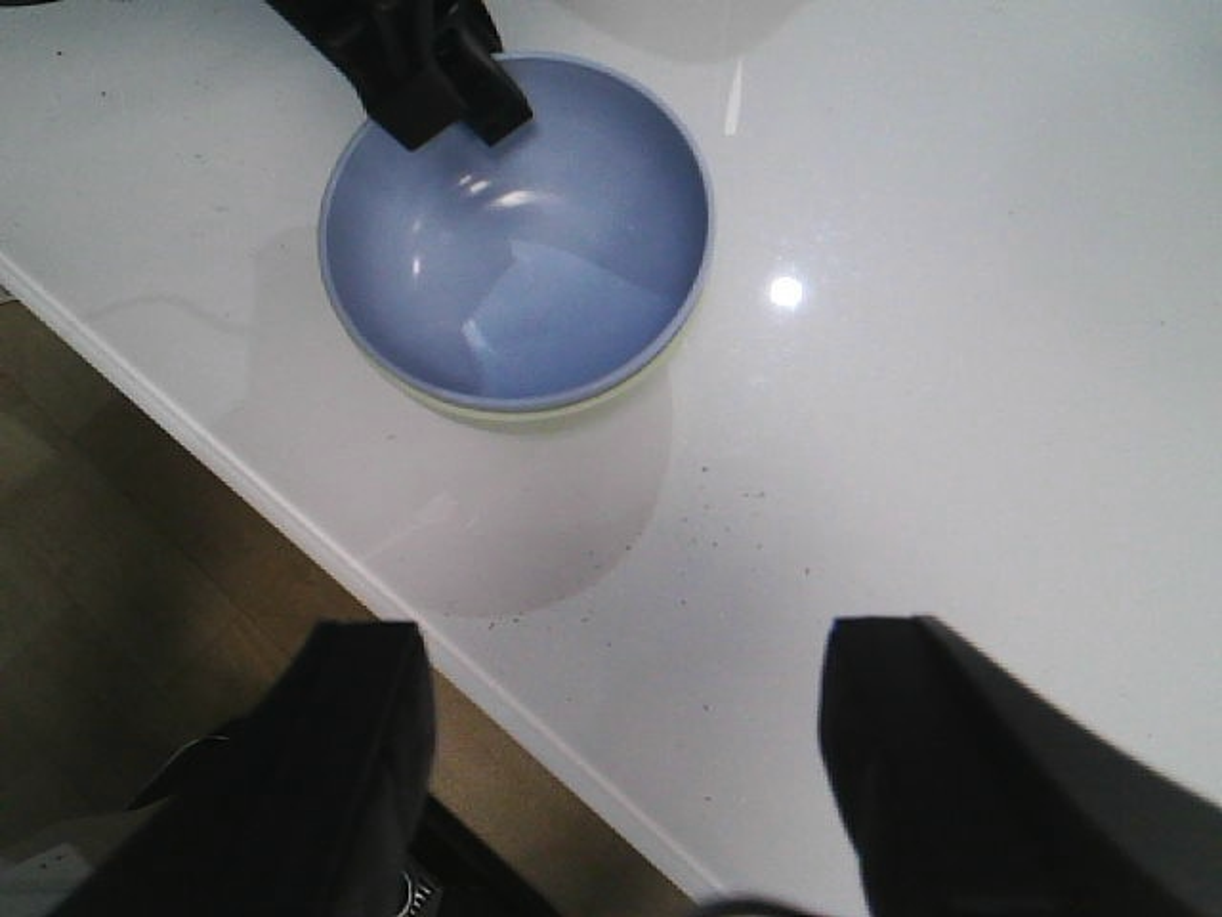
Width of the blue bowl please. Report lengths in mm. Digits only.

133

